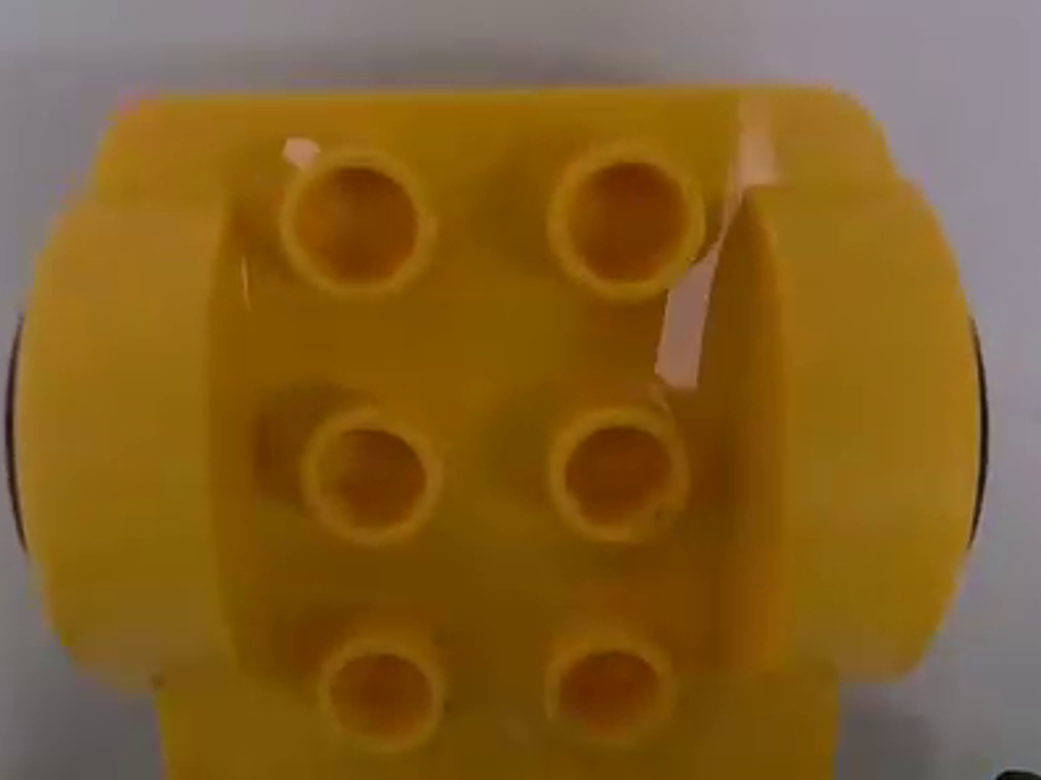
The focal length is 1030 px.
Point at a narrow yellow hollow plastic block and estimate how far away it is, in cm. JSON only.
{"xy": [492, 607], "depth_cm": 7.0}
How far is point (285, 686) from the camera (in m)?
0.072
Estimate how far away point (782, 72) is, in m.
0.080
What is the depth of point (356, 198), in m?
0.060
